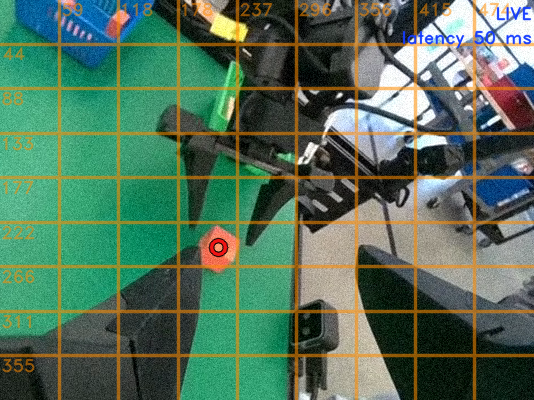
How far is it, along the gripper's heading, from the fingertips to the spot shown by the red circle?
About 22.1 centimetres

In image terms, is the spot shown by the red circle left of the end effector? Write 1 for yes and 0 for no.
1

